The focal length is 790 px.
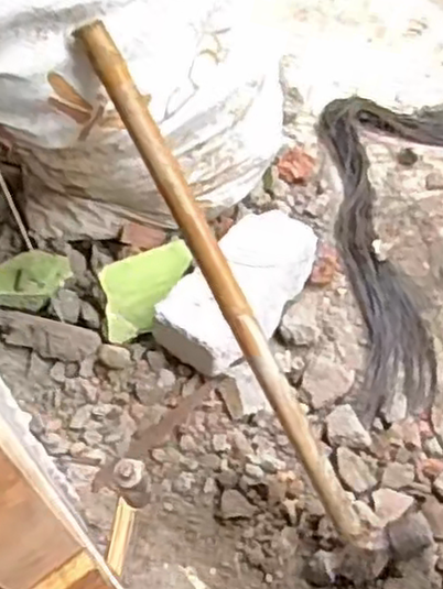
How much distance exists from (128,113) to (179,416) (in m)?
0.350

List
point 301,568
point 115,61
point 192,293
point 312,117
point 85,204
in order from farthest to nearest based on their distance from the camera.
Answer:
point 312,117 → point 85,204 → point 192,293 → point 301,568 → point 115,61

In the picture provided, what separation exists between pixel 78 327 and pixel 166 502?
23.4 cm

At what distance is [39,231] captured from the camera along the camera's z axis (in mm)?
971

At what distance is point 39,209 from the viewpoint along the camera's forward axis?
979 mm

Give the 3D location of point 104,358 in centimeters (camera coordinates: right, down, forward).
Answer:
(-13.3, 7.3, 90.0)

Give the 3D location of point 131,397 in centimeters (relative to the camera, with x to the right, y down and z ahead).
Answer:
(-10.0, 11.6, 88.1)

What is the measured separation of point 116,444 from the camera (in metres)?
0.852

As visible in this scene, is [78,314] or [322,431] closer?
[322,431]

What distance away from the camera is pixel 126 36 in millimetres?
701

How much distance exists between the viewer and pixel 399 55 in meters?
1.203

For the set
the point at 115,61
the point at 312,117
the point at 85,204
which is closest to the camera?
the point at 115,61

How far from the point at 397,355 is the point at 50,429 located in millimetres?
398

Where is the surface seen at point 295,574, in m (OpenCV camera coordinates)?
(0.075, 0.283, 0.781)

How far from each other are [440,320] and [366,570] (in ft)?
1.091

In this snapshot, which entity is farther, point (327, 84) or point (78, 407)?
point (327, 84)

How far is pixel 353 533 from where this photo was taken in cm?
74.5

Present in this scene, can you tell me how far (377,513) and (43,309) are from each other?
44.6 centimetres

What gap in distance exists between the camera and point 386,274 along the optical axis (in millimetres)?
957

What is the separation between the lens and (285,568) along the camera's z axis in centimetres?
78.2

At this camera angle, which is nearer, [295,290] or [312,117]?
[295,290]

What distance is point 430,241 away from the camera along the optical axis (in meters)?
1.003

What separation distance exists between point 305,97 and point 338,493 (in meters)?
0.628
